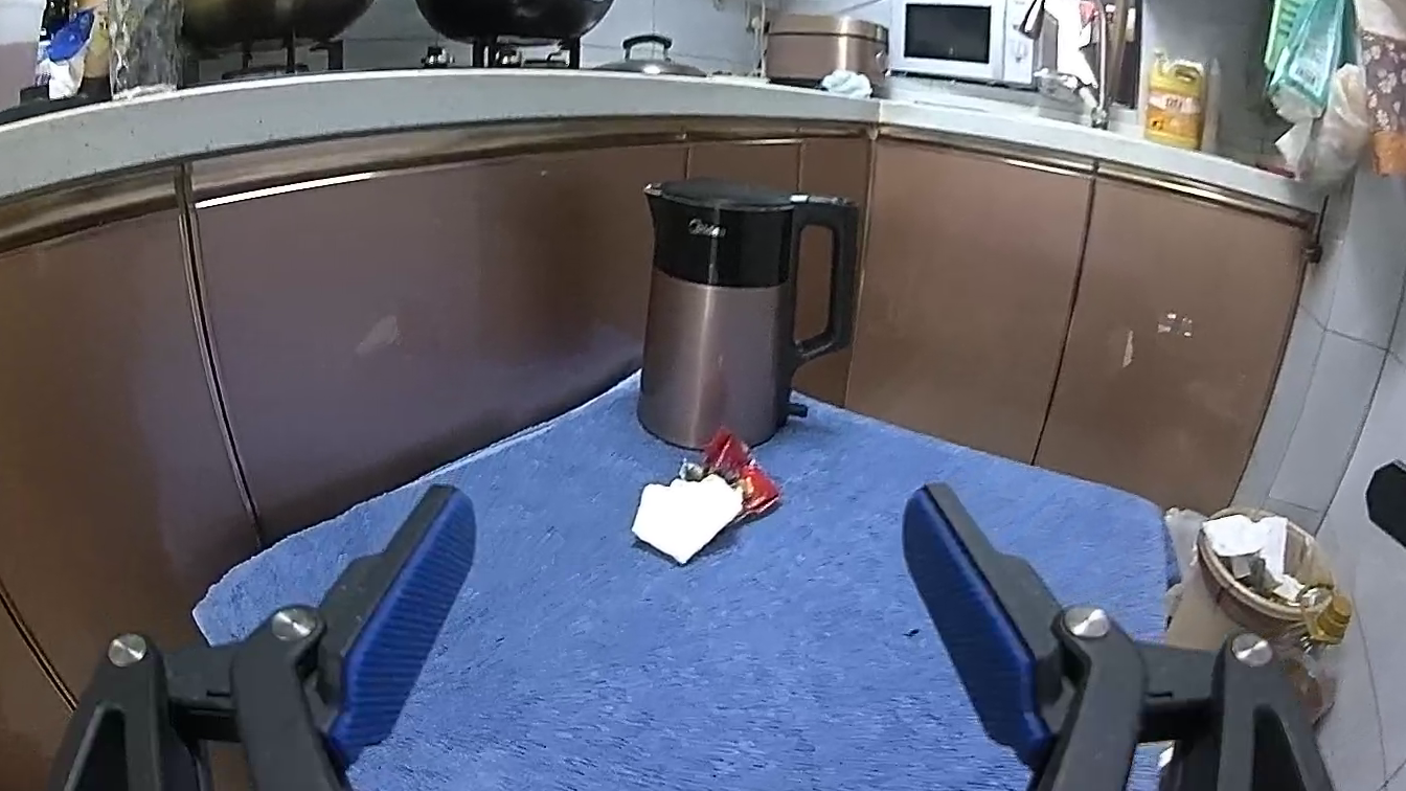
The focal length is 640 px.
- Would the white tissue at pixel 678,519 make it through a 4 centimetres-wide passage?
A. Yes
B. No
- B
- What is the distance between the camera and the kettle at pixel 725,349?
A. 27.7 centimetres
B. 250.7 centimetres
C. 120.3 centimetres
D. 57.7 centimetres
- D
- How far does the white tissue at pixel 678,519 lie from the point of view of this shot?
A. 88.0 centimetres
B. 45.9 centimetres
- B
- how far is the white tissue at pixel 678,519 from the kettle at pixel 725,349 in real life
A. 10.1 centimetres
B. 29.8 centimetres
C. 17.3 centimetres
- C
